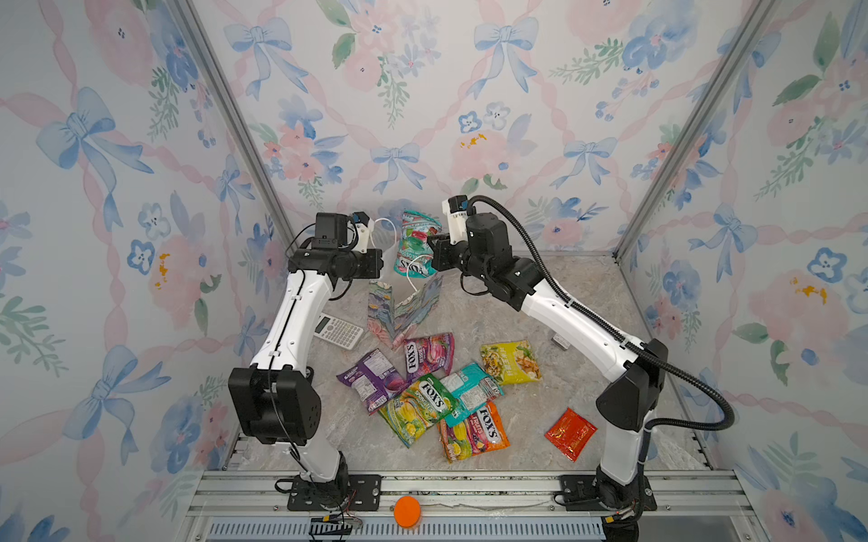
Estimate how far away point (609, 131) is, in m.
0.930
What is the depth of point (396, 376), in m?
0.916
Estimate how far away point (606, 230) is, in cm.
119.4
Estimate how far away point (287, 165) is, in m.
0.999
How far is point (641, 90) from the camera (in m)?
0.851
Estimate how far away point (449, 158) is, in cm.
99.1
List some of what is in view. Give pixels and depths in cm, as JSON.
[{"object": "yellow chips bag", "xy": [512, 362], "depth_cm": 94.1}, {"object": "magenta Fox's candy bag", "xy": [431, 354], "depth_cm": 92.7}, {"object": "purple snack packet", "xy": [375, 379], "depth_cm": 89.1}, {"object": "white calculator", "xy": [332, 329], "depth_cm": 100.8}]
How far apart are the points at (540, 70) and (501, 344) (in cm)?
71.9
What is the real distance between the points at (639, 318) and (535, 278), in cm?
75.8
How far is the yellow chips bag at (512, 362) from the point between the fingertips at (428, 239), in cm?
43.1
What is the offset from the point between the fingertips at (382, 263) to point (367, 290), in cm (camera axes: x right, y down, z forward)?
-3.4, 6.9, -1.7
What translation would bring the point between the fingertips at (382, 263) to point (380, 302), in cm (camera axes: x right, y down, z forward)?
-0.7, 9.9, 1.8
